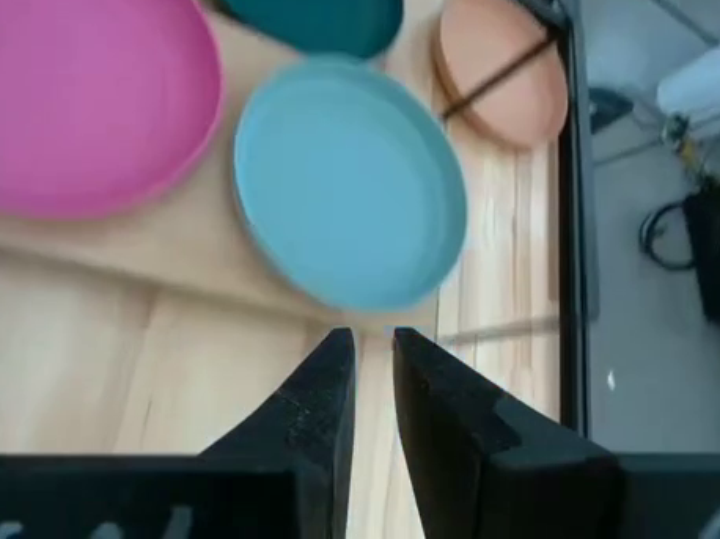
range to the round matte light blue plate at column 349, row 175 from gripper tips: 27.0 cm.
